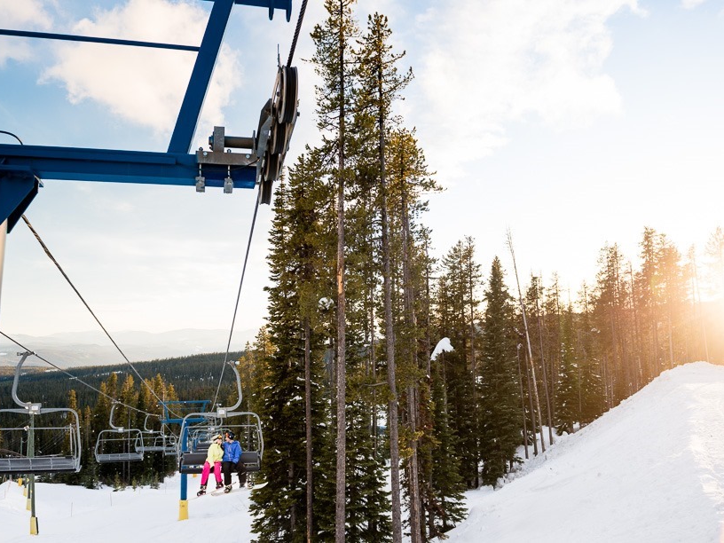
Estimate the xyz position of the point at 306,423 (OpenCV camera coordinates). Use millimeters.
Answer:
(-2345, 6427, 20685)

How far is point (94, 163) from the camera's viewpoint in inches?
263

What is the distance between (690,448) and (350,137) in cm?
1592

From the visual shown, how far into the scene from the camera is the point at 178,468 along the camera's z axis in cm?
1608

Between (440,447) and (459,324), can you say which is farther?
(459,324)

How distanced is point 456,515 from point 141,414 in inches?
2507

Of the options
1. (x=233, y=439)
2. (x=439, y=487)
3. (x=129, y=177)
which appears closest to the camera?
(x=129, y=177)

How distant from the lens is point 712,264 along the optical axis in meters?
55.0

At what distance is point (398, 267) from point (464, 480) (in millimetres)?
21752

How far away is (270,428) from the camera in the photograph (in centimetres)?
2091

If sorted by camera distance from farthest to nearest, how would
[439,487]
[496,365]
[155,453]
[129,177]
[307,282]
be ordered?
[155,453] > [496,365] > [439,487] > [307,282] > [129,177]

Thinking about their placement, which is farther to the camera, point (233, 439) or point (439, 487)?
point (439, 487)

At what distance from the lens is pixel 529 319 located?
1949 inches

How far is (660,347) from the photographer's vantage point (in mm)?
64548

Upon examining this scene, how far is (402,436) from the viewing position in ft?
58.9

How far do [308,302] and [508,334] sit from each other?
1188 inches

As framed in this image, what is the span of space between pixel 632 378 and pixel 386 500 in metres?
48.5

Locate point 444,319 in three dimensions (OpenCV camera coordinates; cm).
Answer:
(686, 405, 4117)

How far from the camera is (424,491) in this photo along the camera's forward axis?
23.6 metres

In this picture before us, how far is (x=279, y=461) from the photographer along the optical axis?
20496 millimetres

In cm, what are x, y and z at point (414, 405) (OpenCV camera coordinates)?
(238, 604, 2223)

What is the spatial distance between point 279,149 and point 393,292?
64.3 ft

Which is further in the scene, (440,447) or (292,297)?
(440,447)
